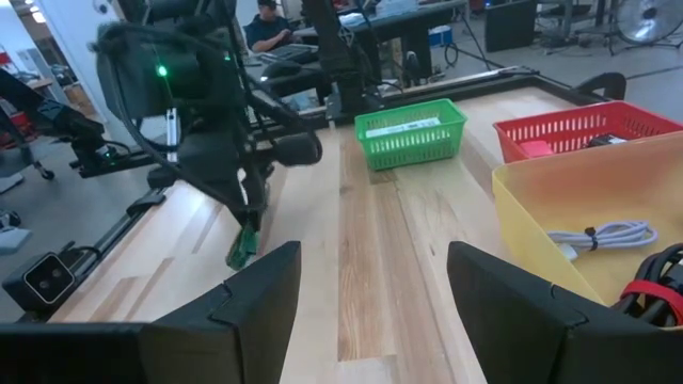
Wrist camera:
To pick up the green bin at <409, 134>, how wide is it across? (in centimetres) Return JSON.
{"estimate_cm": 13.9}
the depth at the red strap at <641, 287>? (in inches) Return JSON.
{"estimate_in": 8.8}
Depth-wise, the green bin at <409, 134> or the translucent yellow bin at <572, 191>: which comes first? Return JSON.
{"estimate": "translucent yellow bin"}
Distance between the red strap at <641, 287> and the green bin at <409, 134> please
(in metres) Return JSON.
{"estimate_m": 0.307}
